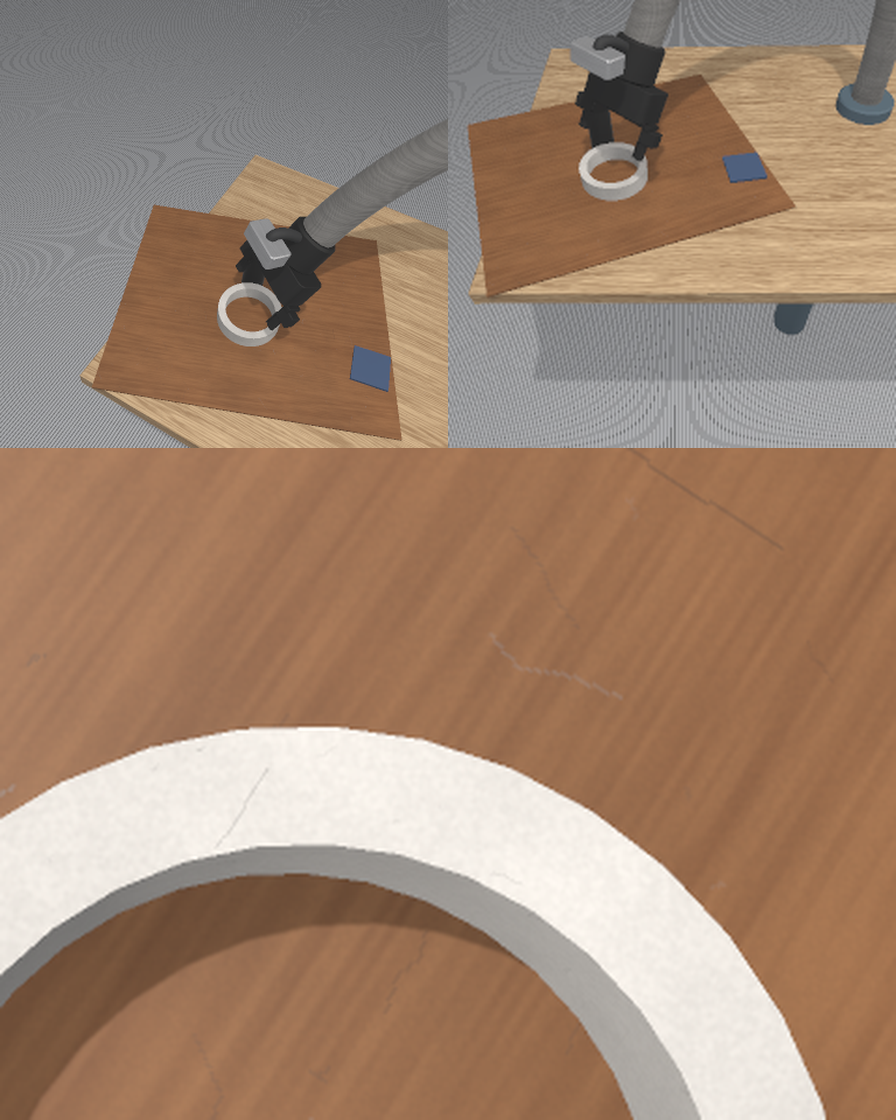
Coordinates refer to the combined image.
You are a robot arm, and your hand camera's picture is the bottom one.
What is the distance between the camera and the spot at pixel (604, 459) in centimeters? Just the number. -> 20.4
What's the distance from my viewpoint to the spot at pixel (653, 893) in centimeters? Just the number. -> 17.2
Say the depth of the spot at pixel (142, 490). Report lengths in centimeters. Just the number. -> 19.4
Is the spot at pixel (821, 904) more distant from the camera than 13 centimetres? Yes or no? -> yes
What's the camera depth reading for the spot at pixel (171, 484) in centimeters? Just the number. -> 19.5
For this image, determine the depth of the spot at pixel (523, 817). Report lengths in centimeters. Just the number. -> 17.1
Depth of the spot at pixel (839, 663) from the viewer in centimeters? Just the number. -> 20.4
